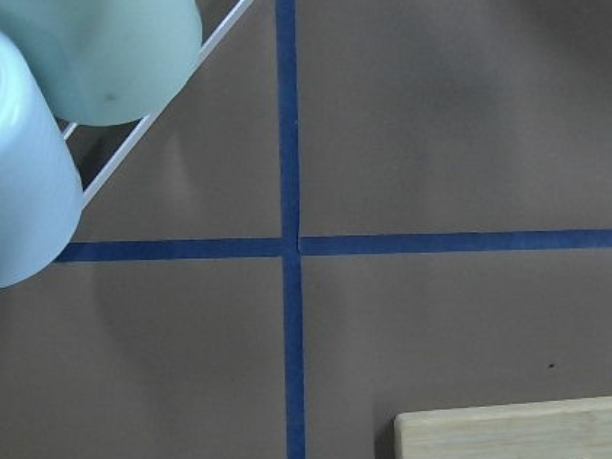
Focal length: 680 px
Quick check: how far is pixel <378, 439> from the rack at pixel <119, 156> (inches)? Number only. 7.8
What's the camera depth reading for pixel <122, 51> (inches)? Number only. 8.8
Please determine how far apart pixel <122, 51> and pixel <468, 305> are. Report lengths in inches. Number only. 8.5
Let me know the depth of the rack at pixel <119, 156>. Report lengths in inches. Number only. 13.5
